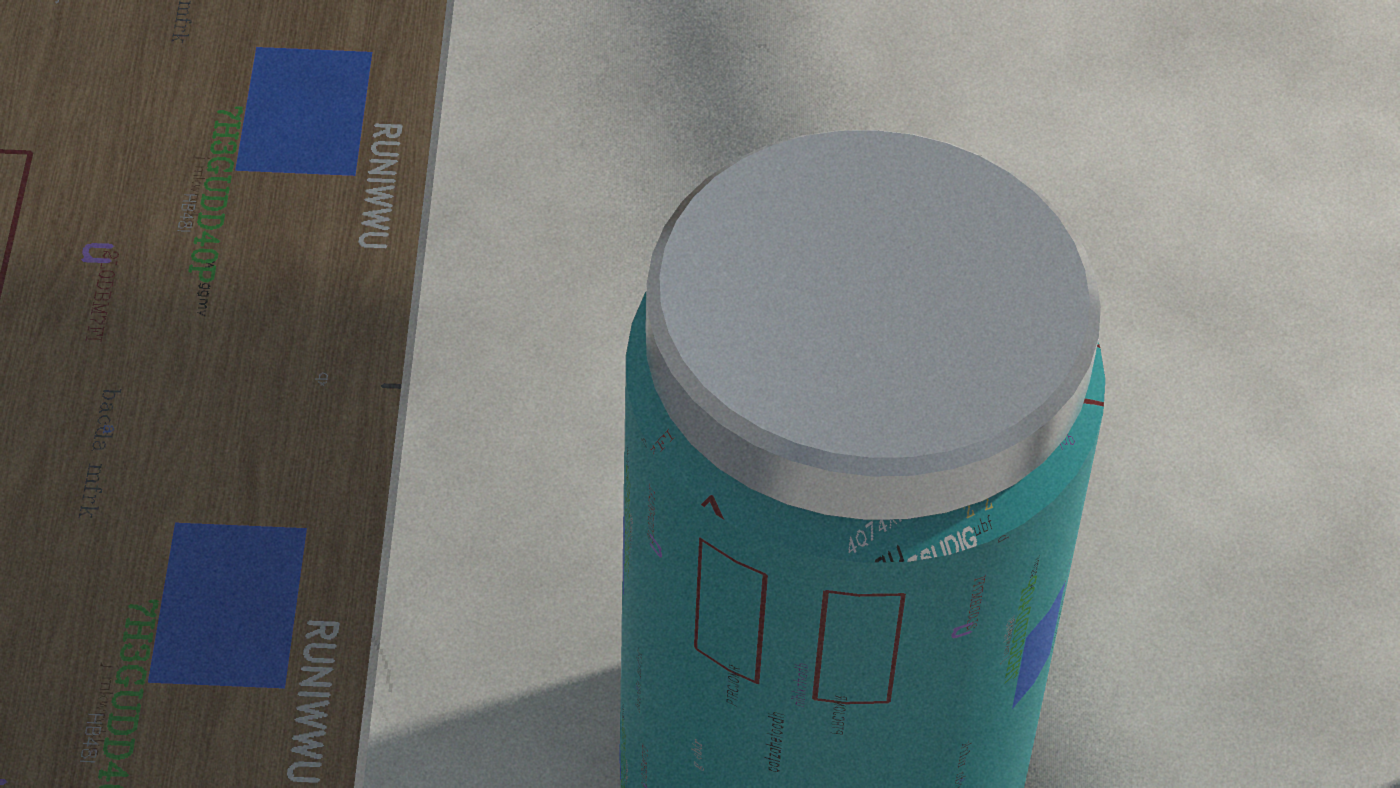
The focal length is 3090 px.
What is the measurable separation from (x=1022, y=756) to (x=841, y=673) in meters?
0.070

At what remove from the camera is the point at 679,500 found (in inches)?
19.23

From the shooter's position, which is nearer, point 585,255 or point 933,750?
point 933,750

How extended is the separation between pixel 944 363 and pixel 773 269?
0.032 m

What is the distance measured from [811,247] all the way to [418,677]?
0.165 metres

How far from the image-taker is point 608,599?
0.628m

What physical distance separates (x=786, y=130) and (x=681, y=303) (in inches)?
9.22

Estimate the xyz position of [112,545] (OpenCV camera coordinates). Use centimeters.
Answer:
(-28.1, 7.2, 147.8)

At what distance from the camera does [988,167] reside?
0.502 m

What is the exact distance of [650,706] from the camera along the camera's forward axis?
1.787ft

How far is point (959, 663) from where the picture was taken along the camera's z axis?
0.506m

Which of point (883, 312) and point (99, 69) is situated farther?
point (99, 69)

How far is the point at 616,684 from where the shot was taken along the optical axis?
0.615 meters

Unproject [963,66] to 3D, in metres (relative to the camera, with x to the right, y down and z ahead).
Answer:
(0.062, -0.077, 0.725)

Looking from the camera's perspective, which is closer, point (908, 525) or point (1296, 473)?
point (908, 525)

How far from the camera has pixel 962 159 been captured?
1.652 ft

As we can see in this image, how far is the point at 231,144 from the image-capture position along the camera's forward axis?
5.388 feet
